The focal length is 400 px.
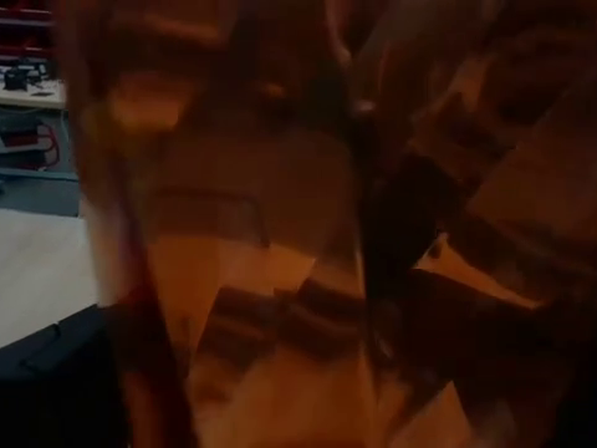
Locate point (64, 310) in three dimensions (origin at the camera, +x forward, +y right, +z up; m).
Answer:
(0.195, -0.118, -0.043)

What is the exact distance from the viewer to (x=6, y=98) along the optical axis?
1.47 metres

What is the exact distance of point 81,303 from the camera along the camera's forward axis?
20.1 cm

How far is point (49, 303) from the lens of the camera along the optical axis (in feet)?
0.65

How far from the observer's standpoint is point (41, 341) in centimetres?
6.4

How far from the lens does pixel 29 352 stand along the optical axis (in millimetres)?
60

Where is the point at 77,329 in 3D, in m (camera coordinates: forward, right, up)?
(0.070, -0.040, -0.019)

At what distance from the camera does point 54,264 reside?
22.6 centimetres

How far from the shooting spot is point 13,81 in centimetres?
152.2

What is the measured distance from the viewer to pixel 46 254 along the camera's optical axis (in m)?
0.23

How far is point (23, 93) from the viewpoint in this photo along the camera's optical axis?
1.50 metres
